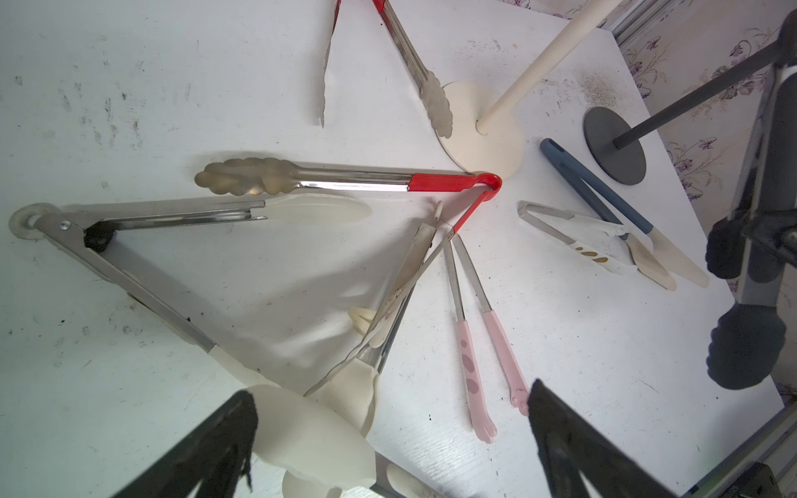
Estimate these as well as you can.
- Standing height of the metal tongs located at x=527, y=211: 2 cm
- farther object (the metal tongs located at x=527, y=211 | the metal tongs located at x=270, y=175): The metal tongs located at x=527, y=211
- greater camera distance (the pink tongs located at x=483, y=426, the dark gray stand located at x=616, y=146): The dark gray stand
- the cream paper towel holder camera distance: 37 cm
